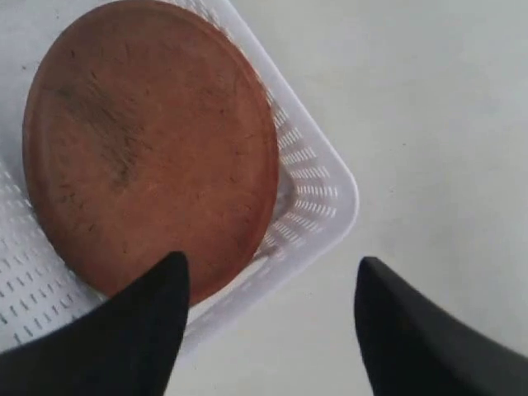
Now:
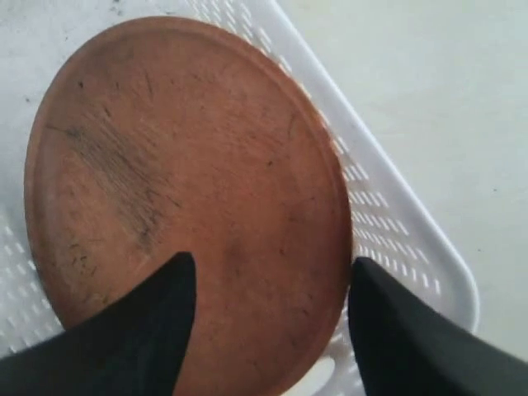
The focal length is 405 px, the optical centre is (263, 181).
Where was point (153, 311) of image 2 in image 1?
on the gripper
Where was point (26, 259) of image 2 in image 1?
[23, 198]
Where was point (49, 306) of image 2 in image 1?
[43, 233]
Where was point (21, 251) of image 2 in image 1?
[19, 190]
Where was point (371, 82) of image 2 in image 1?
[303, 58]
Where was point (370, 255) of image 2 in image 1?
[301, 194]
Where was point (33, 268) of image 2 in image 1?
[29, 205]
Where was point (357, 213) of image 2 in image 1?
[291, 161]
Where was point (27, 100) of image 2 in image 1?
[24, 67]
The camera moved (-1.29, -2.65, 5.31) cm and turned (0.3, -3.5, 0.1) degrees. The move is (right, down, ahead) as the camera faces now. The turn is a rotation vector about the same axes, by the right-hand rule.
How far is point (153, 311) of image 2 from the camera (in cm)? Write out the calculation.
In image 1: it moves with the camera, so can't triangulate
Estimated depth ~ 8.2 cm
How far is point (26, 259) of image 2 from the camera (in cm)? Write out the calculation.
In image 1: (23, 198)
Lens distortion: small
Corrected for the turn = (23, 198) rotated by (-0.3, 3.5, -0.1) degrees = (55, 200)
Parallax in y = 200 - 259 = -59 px
Pixels from centre = 200 - 181 = 19 px
Depth = (focal length * move down - pixels from centre * move ahead) / parallax = (405 * (-2.65) - 19 * 5.31) / (-59) = (-1073.25 - 100.89) / (-59) = -1174.14 / (-59) = 19.9 cm
